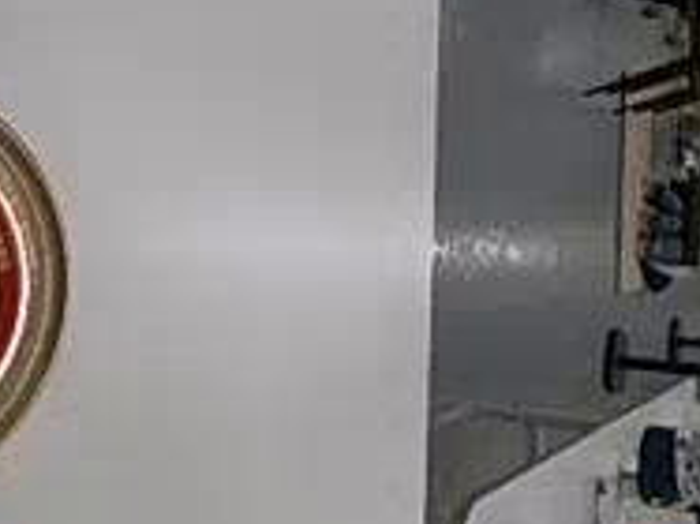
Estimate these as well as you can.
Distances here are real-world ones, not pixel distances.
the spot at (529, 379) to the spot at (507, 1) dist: 4.8 feet
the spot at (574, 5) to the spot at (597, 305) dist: 4.7 feet
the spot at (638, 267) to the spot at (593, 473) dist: 12.4 feet
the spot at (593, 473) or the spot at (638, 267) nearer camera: The spot at (593, 473)
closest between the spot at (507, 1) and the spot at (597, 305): The spot at (507, 1)
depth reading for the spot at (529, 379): 10.8 feet
